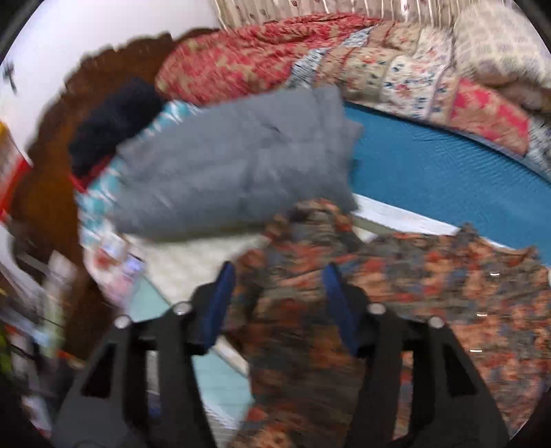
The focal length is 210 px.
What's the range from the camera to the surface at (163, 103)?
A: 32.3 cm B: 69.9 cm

B

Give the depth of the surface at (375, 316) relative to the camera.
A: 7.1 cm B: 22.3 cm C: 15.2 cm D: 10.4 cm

A

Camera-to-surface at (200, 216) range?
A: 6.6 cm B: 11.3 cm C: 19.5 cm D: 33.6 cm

D

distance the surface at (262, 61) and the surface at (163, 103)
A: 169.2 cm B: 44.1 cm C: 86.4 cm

B

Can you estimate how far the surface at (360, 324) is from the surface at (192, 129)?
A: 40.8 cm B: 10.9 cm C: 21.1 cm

A

